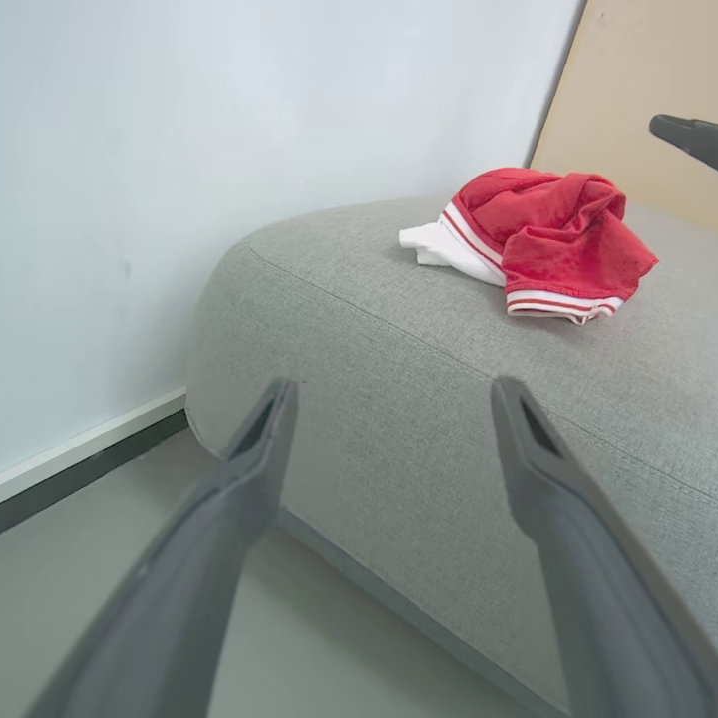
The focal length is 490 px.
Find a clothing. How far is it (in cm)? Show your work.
Position in the image: (532, 232)
Edges: (401, 230), (653, 256)
Size in the image = √((653 - 401)² + (256 - 230)²) = 253 px
True size ≈ 20.0 cm
Depth = focal length × true size / size in the image = 490 × 20.0 / 253 = 38.7 cm
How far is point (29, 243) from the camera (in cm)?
38.1
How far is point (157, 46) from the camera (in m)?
0.39
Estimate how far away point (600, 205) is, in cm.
37.3
